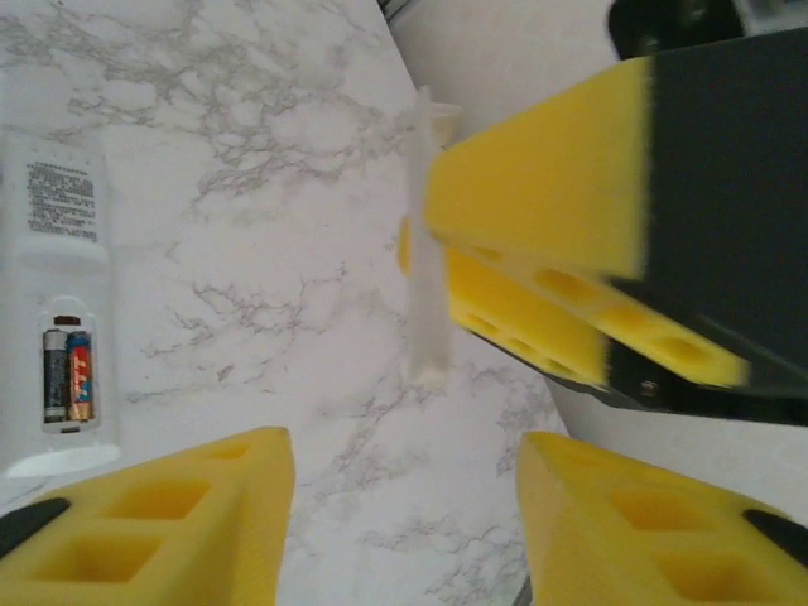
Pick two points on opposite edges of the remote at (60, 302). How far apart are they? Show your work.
Real span ~ 18.0 cm
Opposite edges: (60, 144), (60, 475)
Span in pixels = 475 - 144 = 331 px
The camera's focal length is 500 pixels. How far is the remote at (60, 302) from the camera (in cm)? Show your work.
Distance = focal length * real span / span in pixels = 500 * 18.0 / 331 = 27.2 cm
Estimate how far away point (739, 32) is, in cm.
12.2
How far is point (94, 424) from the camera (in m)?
0.243
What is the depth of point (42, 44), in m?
0.308
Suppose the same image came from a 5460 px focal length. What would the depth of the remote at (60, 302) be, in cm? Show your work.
Distance = focal length * real span / span in pixels = 5460 * 18.0 / 331 = 296.9 cm
